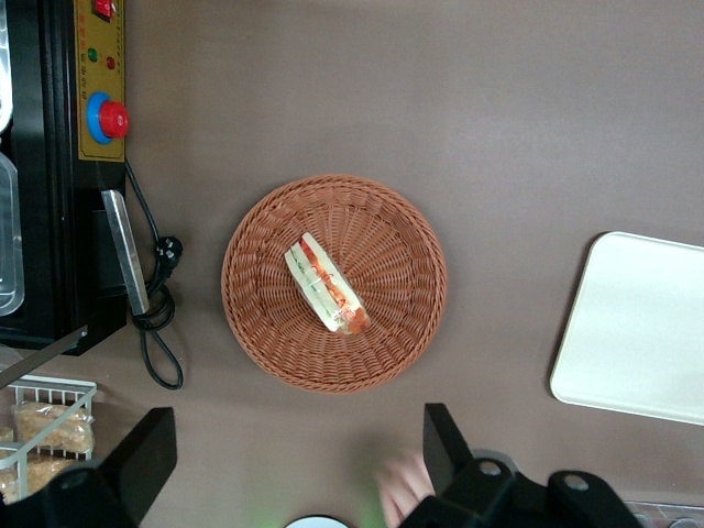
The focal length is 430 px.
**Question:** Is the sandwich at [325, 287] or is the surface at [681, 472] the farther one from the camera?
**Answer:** The surface at [681, 472].

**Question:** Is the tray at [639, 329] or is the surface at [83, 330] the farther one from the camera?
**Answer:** The tray at [639, 329].

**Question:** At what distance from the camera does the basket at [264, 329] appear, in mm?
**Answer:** 596 mm.

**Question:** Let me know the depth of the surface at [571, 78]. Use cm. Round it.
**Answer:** 55 cm.

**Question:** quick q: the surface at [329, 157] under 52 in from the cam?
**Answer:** Yes.

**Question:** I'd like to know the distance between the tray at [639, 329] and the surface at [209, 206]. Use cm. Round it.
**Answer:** 65 cm.

